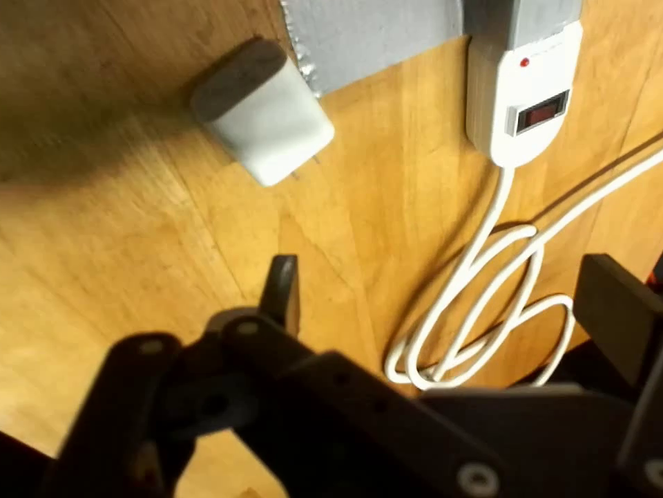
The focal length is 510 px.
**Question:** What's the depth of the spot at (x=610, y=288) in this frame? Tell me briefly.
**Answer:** Roughly 13.9 cm.

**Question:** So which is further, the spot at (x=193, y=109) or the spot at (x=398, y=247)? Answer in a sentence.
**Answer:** The farther one is the spot at (x=398, y=247).

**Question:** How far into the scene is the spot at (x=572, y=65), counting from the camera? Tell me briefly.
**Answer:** Maybe 25.4 cm.

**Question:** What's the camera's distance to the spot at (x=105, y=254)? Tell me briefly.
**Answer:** Depth: 24.1 cm.

